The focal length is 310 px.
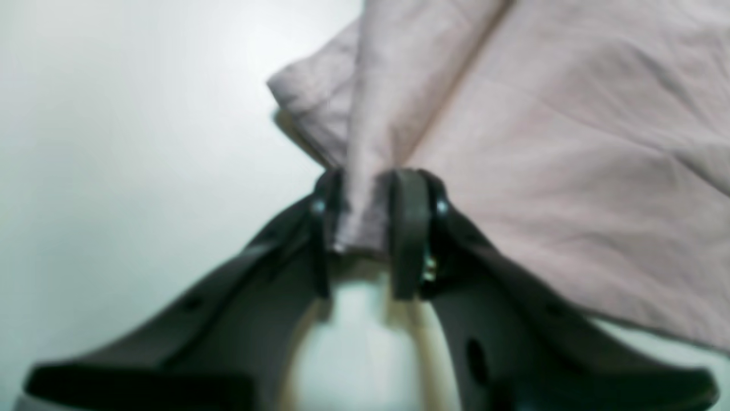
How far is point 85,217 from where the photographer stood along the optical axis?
0.358 feet

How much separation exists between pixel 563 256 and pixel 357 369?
0.097 metres

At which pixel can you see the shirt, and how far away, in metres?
[570,172], 0.139 metres

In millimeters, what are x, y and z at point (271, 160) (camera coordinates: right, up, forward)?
(-39, 19, 122)

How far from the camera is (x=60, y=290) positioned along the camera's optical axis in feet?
0.351

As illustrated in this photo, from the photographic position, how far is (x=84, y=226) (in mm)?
109

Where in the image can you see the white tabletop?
[142,142]

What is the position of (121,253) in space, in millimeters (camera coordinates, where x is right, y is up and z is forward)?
(-90, -16, 111)

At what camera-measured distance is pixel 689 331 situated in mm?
143

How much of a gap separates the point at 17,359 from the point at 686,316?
0.899 ft

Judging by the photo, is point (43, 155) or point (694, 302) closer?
point (43, 155)

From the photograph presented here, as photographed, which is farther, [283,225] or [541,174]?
[541,174]

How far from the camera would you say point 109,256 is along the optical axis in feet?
0.362

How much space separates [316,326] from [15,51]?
0.483 feet

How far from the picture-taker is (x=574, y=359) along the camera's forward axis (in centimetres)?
5.0

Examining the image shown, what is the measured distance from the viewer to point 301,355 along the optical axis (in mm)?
116

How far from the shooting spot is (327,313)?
0.390 ft

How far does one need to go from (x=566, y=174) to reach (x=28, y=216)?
0.211 metres
